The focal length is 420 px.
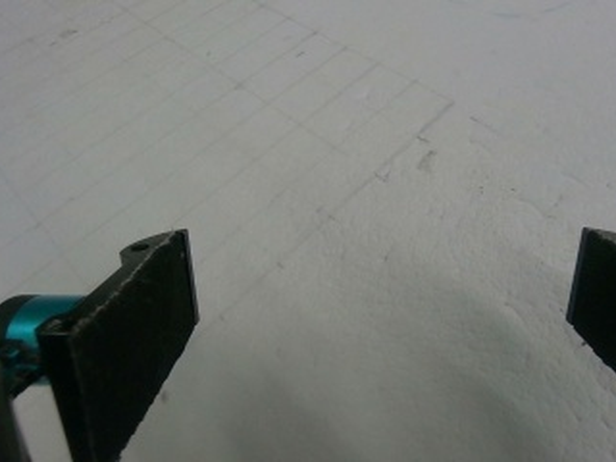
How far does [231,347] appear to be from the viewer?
120 mm

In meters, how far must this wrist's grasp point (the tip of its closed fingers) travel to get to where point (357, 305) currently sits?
0.018

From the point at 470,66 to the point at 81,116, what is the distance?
0.167 m

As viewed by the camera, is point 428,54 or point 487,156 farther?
point 428,54

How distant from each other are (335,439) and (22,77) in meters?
0.216

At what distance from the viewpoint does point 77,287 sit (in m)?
0.137

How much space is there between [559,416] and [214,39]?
205mm

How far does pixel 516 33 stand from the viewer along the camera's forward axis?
0.181m

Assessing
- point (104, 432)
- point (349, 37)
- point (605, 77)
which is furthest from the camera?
point (349, 37)

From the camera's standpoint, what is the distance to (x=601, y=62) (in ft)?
0.543

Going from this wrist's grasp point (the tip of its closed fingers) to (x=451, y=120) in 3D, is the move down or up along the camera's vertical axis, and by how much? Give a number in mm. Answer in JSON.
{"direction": "up", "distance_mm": 49}

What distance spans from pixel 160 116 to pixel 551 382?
16.9cm

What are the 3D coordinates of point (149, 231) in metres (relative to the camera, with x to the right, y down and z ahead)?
(-0.054, 0.000, 0.146)

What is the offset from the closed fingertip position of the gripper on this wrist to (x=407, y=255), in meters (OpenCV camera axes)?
(0.014, 0.001, 0.017)

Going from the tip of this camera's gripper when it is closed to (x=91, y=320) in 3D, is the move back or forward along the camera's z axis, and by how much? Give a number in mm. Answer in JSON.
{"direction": "back", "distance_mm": 50}

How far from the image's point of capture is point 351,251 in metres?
0.131

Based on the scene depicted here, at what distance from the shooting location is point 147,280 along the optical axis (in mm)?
75

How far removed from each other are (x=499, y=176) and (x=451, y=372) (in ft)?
0.235

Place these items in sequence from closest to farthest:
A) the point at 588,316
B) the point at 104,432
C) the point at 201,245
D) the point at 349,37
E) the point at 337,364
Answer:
1. the point at 104,432
2. the point at 588,316
3. the point at 337,364
4. the point at 201,245
5. the point at 349,37

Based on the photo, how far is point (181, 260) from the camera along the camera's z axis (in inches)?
3.48

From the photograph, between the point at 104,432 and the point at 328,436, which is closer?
the point at 104,432

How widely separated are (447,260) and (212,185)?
0.086m

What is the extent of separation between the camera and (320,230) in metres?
0.137

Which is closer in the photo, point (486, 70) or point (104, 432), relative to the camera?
point (104, 432)

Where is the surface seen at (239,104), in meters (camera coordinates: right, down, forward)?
(-0.028, -0.052, 0.176)

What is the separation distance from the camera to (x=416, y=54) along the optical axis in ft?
0.592

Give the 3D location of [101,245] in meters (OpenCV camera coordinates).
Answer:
(-0.069, 0.005, 0.145)
